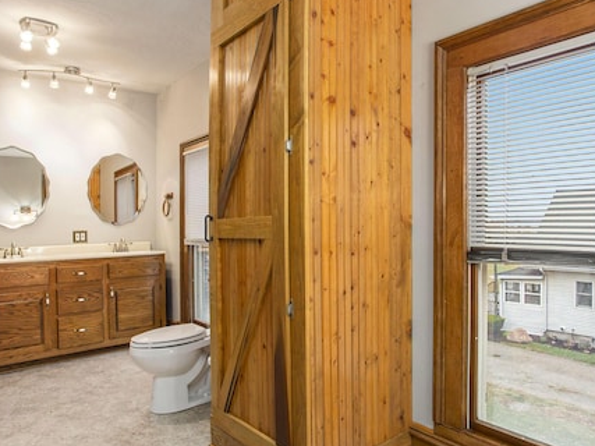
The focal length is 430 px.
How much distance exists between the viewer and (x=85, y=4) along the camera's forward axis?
10.3 feet

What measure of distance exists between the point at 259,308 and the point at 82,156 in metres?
3.57

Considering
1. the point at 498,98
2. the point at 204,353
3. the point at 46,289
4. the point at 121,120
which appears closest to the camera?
the point at 498,98

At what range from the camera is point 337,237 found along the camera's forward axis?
188cm

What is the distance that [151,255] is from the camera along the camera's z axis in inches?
179

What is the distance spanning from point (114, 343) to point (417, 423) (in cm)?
325

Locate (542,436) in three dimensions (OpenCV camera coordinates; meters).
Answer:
(1.04, 0.91, 1.74)

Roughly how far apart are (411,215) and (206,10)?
7.23ft

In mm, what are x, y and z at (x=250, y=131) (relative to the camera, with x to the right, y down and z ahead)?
(-232, -454, 2175)

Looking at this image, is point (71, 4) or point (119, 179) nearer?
point (71, 4)

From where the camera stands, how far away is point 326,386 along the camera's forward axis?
5.99 feet

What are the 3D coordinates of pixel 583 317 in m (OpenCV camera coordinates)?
(1.14, 0.38, 1.64)

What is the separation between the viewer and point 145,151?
507 cm

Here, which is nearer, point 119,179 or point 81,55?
point 81,55

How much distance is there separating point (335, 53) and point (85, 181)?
149 inches

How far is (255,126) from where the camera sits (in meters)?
2.13

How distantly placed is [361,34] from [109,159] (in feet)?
12.3

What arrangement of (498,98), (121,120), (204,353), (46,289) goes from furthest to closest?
(121,120), (46,289), (204,353), (498,98)

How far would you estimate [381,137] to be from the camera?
2074mm

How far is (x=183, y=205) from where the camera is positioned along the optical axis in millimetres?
4639

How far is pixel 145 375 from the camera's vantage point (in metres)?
3.66

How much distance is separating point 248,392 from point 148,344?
37.9 inches

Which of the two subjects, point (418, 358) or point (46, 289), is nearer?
point (418, 358)
